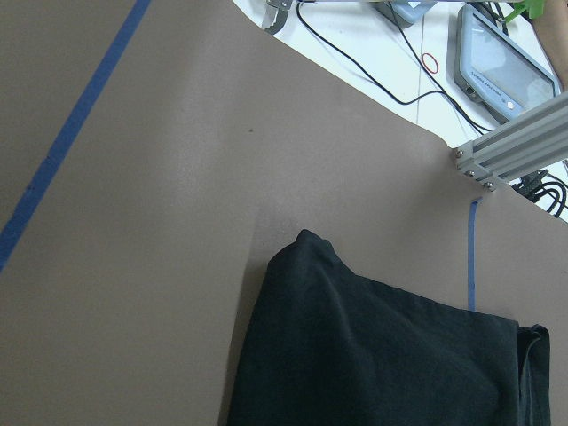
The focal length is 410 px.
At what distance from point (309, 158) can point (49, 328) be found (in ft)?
0.798

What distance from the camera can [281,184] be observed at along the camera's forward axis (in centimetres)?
35.4

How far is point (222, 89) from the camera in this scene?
1.162 feet

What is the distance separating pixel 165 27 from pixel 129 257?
198 mm

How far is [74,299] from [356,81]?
504 millimetres

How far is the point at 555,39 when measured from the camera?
3.395ft

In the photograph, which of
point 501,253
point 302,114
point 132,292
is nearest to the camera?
point 132,292

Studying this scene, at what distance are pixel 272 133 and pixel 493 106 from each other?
0.571 m

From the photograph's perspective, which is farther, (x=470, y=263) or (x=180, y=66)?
(x=470, y=263)

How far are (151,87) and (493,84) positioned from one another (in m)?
0.687

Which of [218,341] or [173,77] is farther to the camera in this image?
[173,77]

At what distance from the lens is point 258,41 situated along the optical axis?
39.3 cm

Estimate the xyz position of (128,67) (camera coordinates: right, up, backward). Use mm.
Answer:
(-119, 113, -315)

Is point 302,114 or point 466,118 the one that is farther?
point 466,118

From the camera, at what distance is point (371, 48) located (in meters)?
0.663

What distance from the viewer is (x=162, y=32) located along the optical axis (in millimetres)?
341

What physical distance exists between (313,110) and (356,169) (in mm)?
71

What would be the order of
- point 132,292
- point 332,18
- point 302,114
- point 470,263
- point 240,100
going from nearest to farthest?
point 132,292 < point 240,100 < point 302,114 < point 470,263 < point 332,18

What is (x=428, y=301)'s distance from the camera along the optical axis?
1.288ft

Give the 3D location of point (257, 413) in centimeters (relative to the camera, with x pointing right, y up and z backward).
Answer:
(-1.8, -13.3, -27.8)

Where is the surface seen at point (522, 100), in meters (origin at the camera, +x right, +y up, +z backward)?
(0.466, 0.225, -0.806)

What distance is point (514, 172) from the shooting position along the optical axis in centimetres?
46.7

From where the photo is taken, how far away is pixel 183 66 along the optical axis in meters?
0.341
